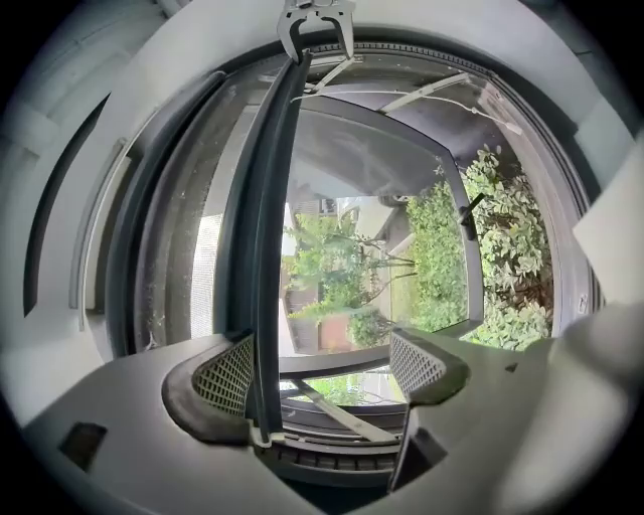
The surface at (187,272) sits 20.5cm from the camera.
The surface at (404,134) has a depth from the camera of 37.5cm.
In this image, the depth of the surface at (196,307) is roughly 20.3cm.
